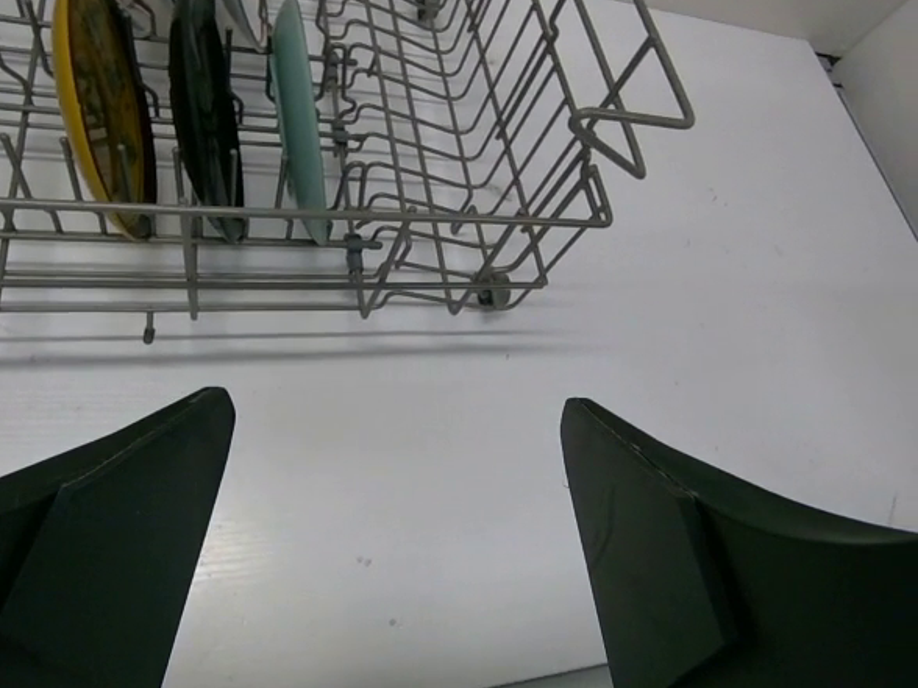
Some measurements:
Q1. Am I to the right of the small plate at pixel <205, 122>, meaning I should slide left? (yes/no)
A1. yes

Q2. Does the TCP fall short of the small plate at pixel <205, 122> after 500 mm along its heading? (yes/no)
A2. no

